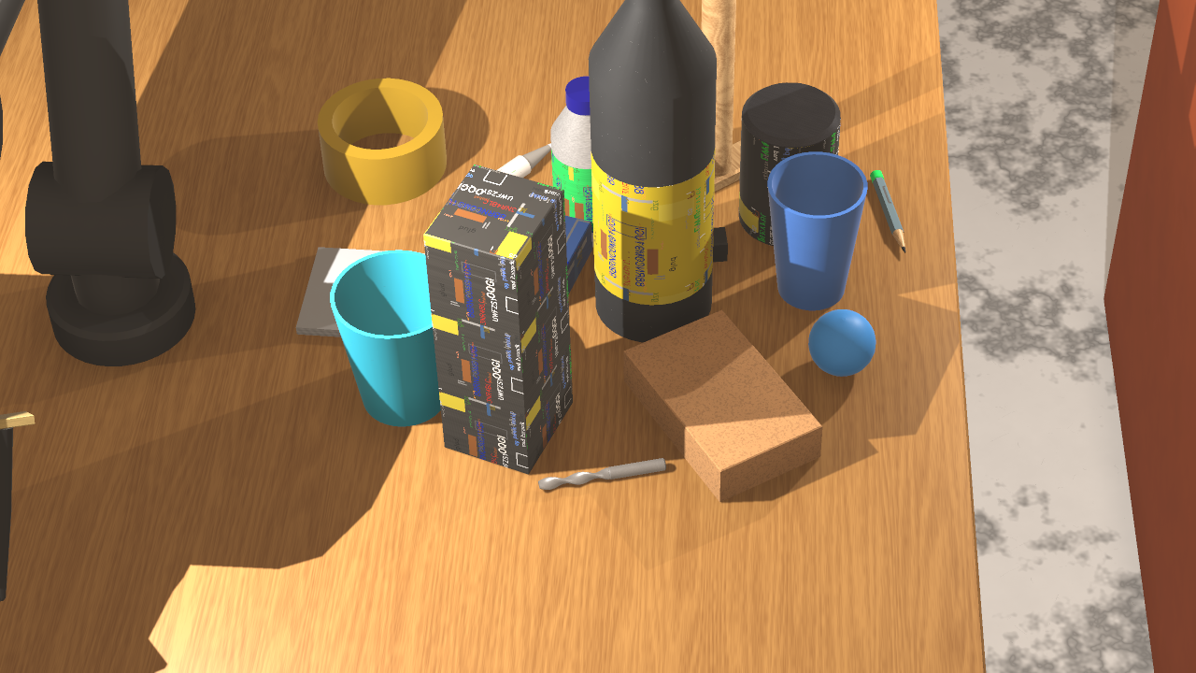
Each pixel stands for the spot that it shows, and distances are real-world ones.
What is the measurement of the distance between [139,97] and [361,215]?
0.25 m

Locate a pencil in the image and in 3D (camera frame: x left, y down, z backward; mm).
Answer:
(888, 207), at (-226, -100, -1824)

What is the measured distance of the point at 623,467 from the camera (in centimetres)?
164.1

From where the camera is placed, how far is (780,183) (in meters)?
1.73

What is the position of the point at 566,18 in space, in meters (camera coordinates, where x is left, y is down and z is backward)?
(0.027, -0.274, -2.014)

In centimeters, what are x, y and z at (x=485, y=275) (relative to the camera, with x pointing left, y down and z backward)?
(7.3, -4.0, -152.3)

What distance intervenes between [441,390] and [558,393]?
87 mm

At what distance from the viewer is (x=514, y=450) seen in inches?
64.44

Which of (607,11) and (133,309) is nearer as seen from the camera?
(133,309)

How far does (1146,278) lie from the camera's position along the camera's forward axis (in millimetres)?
2389

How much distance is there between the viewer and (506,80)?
195.7 centimetres

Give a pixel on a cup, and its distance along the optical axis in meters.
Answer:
(815, 226), 1.684 meters

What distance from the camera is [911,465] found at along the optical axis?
1.65m

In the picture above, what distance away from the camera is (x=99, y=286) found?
1.70 meters

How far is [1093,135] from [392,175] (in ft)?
4.20

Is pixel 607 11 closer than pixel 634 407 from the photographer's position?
No

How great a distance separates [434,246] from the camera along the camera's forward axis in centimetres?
152.4

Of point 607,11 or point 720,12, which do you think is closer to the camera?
point 720,12

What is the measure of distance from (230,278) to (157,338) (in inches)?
3.81
